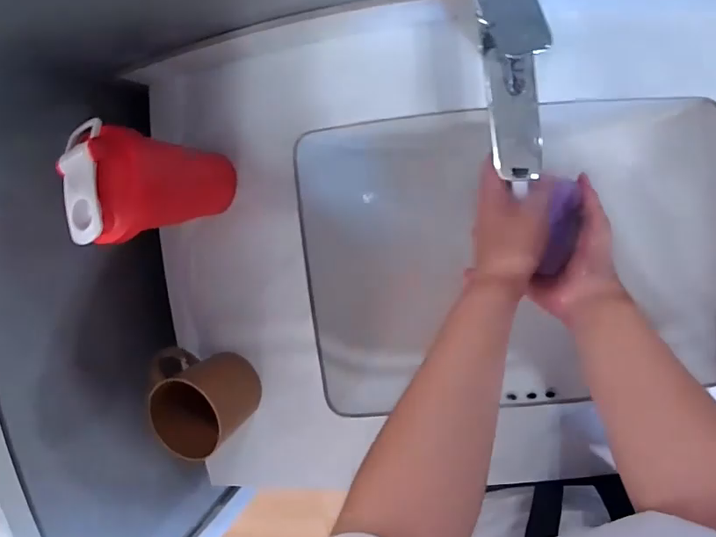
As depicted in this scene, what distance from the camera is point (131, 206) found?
16.10 inches

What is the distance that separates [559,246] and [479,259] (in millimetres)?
87

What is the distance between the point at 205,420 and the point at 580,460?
1.244 ft

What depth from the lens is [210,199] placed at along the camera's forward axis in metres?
0.535

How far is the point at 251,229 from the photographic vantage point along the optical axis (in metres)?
0.568

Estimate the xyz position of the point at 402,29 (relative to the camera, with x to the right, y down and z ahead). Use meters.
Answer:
(0.037, -0.240, 0.505)

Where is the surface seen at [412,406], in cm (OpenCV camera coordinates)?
(4.1, 10.7, 41.0)

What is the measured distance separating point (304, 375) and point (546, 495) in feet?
0.948

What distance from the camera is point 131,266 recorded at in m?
0.589

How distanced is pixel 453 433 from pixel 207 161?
1.109 ft

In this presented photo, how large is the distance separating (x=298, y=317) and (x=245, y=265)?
81 mm

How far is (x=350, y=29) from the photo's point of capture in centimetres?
51.3

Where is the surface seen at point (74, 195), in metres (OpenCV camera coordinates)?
(-0.224, -0.057, 0.380)

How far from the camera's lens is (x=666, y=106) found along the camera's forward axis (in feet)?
1.549

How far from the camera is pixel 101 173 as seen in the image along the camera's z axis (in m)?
0.378

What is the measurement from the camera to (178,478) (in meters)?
0.666

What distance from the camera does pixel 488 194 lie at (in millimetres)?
453
